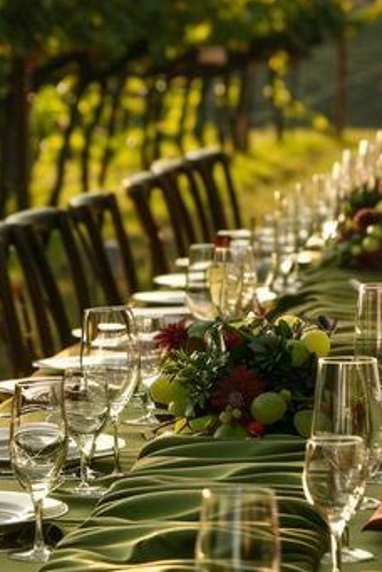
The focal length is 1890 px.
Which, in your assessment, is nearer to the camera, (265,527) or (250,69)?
(265,527)

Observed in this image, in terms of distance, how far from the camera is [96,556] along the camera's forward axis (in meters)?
2.37

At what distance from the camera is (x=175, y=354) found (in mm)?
3097

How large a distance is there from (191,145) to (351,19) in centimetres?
249

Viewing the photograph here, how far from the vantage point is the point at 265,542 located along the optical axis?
5.77 ft

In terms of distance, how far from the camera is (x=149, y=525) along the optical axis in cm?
246

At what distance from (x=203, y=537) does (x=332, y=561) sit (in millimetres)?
666

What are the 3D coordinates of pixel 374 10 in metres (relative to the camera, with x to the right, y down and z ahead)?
(1.94, -2.90, 19.91)

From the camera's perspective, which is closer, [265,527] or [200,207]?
[265,527]

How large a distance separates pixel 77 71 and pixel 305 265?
800 cm

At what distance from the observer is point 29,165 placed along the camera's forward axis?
1170 cm

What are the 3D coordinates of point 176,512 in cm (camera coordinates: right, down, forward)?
(-2, 30, 255)

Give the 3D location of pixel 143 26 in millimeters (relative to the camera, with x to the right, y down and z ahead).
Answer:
(-338, -1839, 13407)

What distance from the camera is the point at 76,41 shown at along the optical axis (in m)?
12.3

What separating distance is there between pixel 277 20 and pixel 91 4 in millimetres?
4599

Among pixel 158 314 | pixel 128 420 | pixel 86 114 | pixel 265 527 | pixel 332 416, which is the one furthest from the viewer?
pixel 86 114

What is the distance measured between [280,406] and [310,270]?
232cm

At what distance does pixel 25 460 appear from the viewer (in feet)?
7.97

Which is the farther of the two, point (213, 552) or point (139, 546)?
point (139, 546)

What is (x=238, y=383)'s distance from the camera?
9.77 ft

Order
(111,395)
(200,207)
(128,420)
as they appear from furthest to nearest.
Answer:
(200,207), (128,420), (111,395)

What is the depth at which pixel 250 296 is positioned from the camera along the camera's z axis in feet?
12.2

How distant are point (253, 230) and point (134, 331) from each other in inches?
81.1
